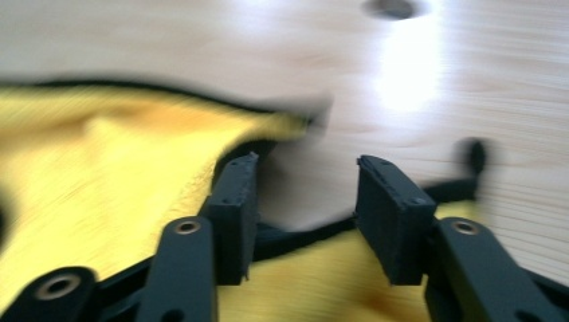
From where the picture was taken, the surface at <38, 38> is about 11 in away.
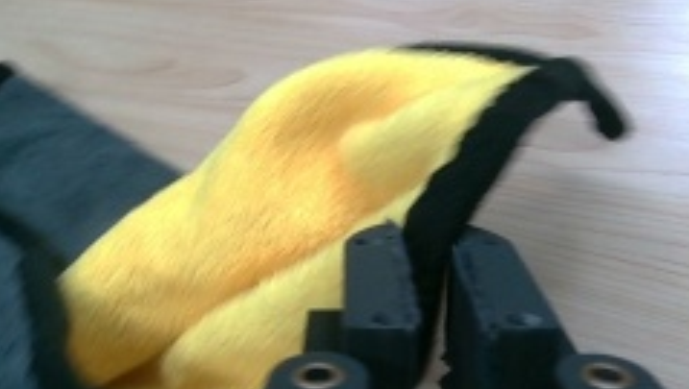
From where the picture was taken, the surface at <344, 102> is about 7 in away.
